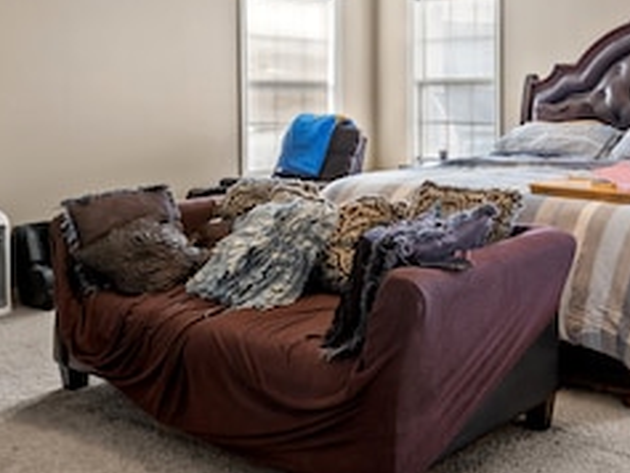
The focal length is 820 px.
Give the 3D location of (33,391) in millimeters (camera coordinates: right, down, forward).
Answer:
(-1075, 591, 3862)

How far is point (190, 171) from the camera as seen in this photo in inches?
241

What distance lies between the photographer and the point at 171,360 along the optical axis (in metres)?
3.01

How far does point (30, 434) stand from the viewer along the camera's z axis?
3.39m

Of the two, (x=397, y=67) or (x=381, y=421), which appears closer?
(x=381, y=421)

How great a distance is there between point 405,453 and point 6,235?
3.49 metres

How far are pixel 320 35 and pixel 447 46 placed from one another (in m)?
1.05

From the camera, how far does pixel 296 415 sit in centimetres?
259

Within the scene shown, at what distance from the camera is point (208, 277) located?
3223 millimetres

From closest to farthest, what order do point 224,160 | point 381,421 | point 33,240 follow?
point 381,421 < point 33,240 < point 224,160

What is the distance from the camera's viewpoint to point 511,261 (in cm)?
262

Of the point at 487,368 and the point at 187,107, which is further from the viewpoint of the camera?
the point at 187,107

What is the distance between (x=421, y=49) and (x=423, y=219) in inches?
172

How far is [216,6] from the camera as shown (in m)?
6.06

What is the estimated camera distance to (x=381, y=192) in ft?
13.3

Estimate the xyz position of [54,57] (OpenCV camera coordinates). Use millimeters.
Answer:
(-1516, -1118, 5405)

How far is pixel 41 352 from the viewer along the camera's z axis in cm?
444

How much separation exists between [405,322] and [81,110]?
12.5ft

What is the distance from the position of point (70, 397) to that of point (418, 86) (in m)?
4.05

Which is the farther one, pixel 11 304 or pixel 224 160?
pixel 224 160

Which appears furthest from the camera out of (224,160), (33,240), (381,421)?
(224,160)

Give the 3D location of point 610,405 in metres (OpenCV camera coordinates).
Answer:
(1.14, 0.66, 3.14)

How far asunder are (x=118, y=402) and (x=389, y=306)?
1.66m
